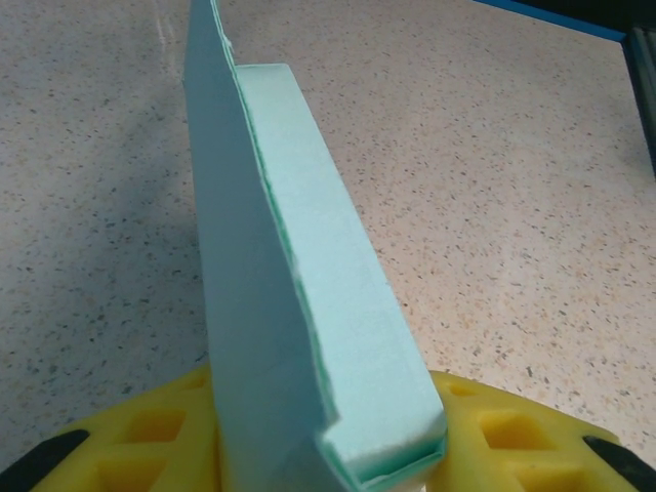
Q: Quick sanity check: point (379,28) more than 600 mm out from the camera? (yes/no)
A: no
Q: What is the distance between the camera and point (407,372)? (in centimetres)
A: 7.0
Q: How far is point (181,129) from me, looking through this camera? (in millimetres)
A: 285
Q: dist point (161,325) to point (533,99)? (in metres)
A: 0.373
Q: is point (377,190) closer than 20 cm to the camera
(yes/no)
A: no
